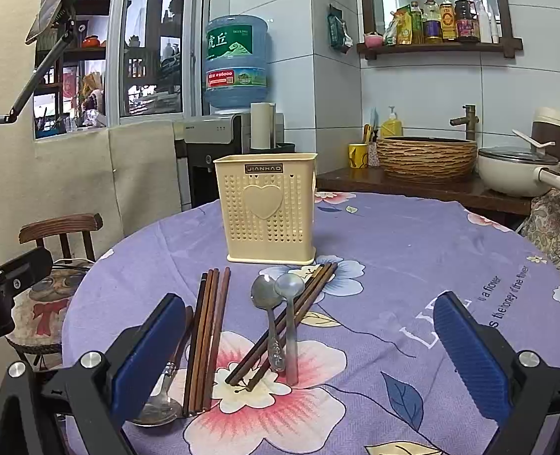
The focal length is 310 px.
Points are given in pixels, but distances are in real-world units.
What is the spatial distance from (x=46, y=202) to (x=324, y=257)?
981 mm

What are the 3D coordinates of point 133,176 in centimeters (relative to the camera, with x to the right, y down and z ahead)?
(-58.5, -19.1, 110.8)

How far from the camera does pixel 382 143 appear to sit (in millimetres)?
985

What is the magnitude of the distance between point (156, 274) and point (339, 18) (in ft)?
4.04

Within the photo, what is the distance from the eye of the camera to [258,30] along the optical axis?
1027 millimetres

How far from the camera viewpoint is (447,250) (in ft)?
1.41

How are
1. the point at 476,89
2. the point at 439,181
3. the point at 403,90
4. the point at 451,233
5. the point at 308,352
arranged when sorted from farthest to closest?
the point at 403,90
the point at 476,89
the point at 439,181
the point at 451,233
the point at 308,352

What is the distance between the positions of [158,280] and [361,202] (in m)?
0.51

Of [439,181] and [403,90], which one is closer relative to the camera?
[439,181]

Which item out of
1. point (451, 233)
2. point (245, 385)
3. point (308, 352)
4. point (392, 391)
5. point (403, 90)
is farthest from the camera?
point (403, 90)

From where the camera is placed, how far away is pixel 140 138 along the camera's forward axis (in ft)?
3.61

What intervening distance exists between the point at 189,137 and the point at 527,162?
1214 mm

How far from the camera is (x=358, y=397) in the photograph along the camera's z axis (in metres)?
0.20

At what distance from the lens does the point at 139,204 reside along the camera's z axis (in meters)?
1.15

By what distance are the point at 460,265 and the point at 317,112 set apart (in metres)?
0.91

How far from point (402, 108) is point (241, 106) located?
0.72 m

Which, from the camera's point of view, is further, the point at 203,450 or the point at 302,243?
the point at 302,243

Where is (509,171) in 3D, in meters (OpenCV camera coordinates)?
(0.636, -0.145, 0.669)

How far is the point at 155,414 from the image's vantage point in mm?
181

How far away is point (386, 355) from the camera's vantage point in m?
0.24

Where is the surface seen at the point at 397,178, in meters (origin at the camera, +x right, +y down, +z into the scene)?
(0.408, -0.167, 1.003)

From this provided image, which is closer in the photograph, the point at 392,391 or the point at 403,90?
the point at 392,391

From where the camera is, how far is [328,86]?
1.15 meters
